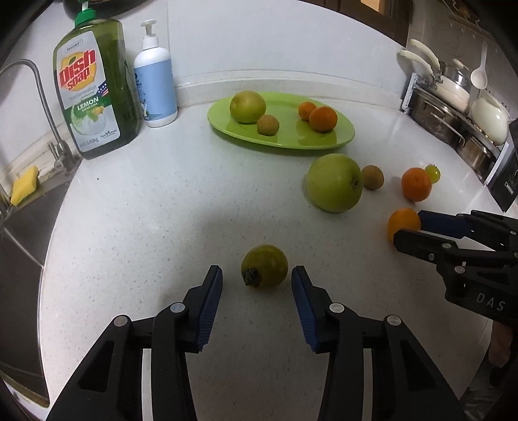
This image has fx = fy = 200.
Regarding the picture, is the small green fruit at [264, 266] down or up from the white pump bottle at [155, 84]?
Answer:
down
Which way, left or right, should the white pump bottle at [155, 84] be dragged across the image to reach the small green fruit at [264, 266]?
Answer:
right
Does sliding the white pump bottle at [155, 84] across to the small green fruit at [264, 266] bring it closer to the camera or take it farther from the camera?
Answer:
closer
Is the small green fruit at [264, 266] less broad than 5.1 centimeters?
Answer:
Yes
